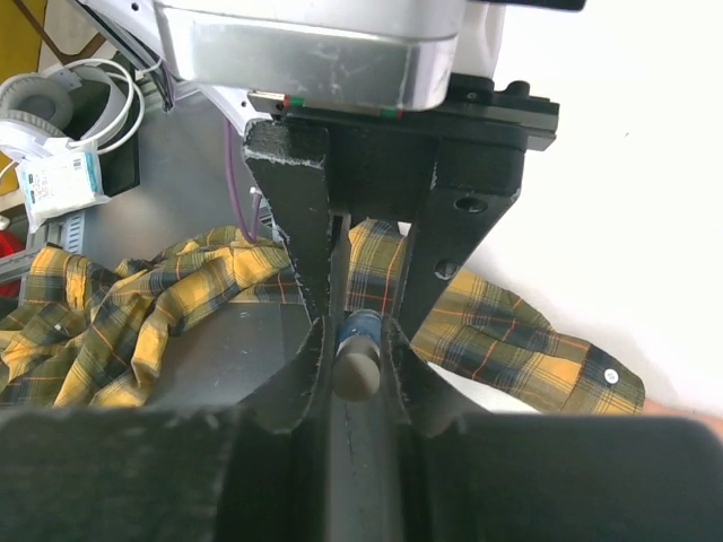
Question: At what distance from the camera does the surface at x=93, y=342 appear? Answer in a sentence.
Answer: The depth of the surface at x=93, y=342 is 52.7 centimeters.

Question: What's the 3D distance the surface at x=272, y=479 to the surface at x=545, y=107? Answer in a sentence.
Answer: The vector from the surface at x=272, y=479 to the surface at x=545, y=107 has a length of 10.7 centimeters.

Question: the depth at the surface at x=488, y=213? Answer in a sentence.
Answer: The distance between the camera and the surface at x=488, y=213 comes out to 11.6 centimeters.

Question: So how far is the surface at x=522, y=64 from the surface at x=488, y=213? Answer in a sentence.
Answer: The distance from the surface at x=522, y=64 to the surface at x=488, y=213 is 52.6 centimeters.

